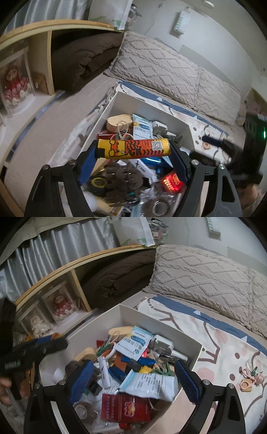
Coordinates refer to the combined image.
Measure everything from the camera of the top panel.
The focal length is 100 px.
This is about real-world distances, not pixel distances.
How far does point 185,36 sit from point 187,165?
4.127ft

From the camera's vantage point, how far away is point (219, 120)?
682mm

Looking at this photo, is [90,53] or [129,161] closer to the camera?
[129,161]

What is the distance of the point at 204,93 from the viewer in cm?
68.1

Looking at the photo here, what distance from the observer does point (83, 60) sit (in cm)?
30.8

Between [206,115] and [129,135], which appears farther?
[206,115]

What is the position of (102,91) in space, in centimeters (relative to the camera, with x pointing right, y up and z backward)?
(-14.2, 11.0, -45.8)

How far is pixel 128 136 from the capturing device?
243 millimetres

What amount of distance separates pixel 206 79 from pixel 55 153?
3.395 ft

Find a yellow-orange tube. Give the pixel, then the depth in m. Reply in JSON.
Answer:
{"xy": [133, 148], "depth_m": 0.096}

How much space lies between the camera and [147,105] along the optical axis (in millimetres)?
298

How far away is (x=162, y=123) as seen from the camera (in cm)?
32.8

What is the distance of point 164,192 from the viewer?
0.157 m

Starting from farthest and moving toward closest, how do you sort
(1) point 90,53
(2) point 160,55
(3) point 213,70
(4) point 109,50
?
(3) point 213,70
(2) point 160,55
(4) point 109,50
(1) point 90,53

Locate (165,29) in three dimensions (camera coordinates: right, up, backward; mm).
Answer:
(358, 918, -784)

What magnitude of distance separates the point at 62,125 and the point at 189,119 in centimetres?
57.2

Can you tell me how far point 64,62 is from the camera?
0.278 m

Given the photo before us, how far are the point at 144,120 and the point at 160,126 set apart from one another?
53mm
